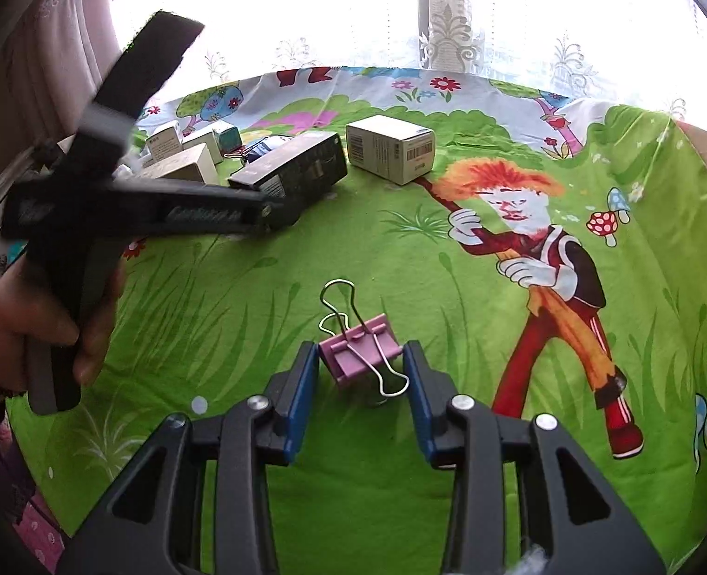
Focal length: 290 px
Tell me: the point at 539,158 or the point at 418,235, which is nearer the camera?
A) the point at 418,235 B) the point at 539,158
A
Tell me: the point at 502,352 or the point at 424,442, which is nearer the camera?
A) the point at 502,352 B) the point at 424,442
B
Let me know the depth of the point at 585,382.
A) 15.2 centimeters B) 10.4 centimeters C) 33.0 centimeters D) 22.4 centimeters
B
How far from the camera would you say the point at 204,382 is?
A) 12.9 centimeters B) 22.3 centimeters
A
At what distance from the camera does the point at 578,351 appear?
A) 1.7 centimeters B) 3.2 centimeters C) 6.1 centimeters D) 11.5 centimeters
D
